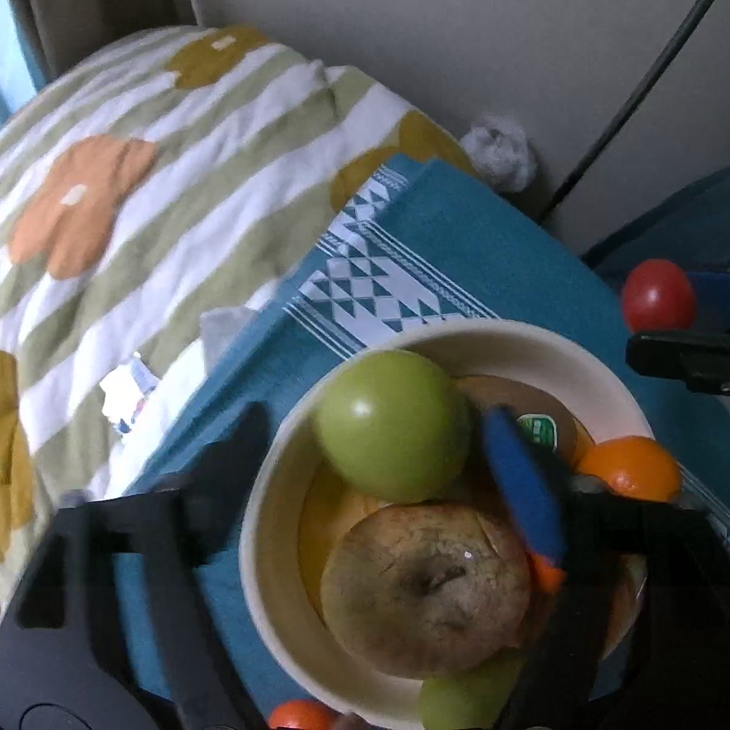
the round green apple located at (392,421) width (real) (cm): 4.8
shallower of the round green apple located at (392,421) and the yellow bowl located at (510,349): round green apple
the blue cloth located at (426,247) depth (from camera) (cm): 20.8
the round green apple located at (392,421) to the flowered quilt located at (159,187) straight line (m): 0.501
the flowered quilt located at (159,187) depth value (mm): 438
